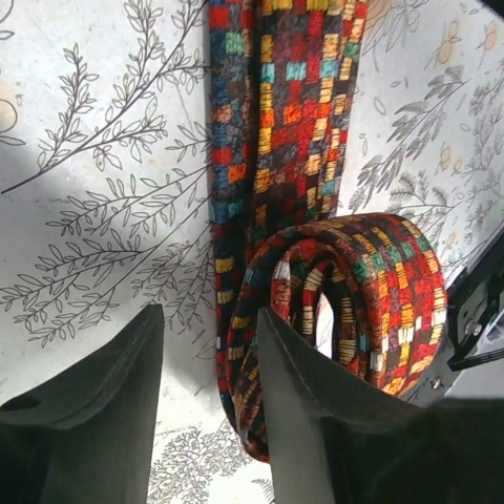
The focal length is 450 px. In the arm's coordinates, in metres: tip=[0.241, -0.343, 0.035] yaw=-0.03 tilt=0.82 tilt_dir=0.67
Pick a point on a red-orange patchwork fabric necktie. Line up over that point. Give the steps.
Red-orange patchwork fabric necktie: at (295, 254)
Going straight down, the gripper lands at: (169, 287)
Error right in the picture ≈ 0.037 m
Error up in the picture ≈ 0.012 m
Picture right, in the arm's axes = (cos(yaw), sin(yaw)) = (cos(-0.03), sin(-0.03)) = (1.000, -0.030)
Picture up, in the arm's axes = (-sin(yaw), cos(yaw)) = (0.030, 1.000)
Move = error right × picture right + error up × picture up = 0.037 × (1.000, -0.030) + 0.012 × (0.030, 1.000) = (0.037, 0.011) m
Goal = tip + move = (0.241, -0.343) + (0.037, 0.011) = (0.278, -0.332) m
Length of the move = √(0.037² + 0.011²) = 0.039 m
Lined up before moving (within 0.02 m)? 0.039 ≥ 0.02, so no
